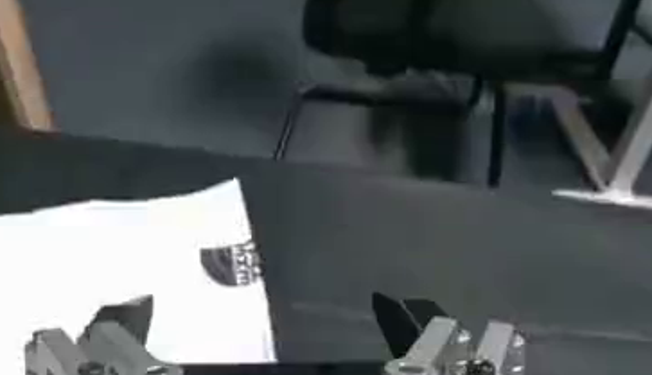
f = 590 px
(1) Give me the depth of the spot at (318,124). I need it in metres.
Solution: 1.890 metres.
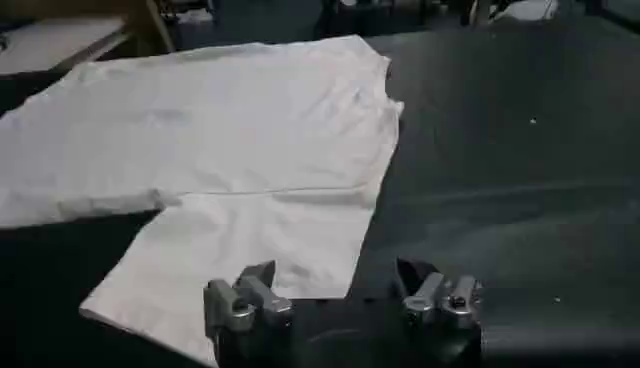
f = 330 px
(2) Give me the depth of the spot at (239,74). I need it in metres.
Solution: 0.505 metres.
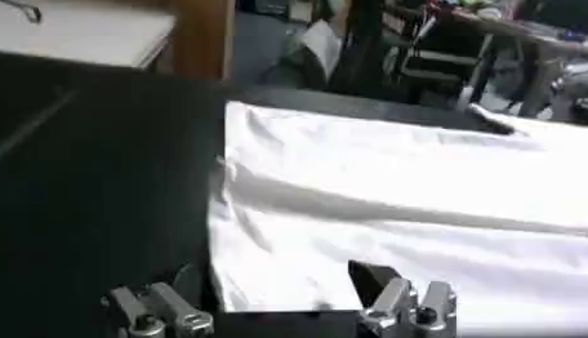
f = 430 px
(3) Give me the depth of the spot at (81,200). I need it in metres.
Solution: 0.295 metres.
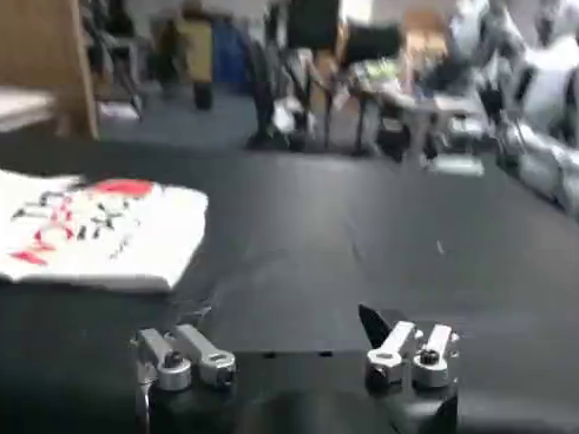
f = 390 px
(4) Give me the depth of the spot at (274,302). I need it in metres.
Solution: 0.371 metres.
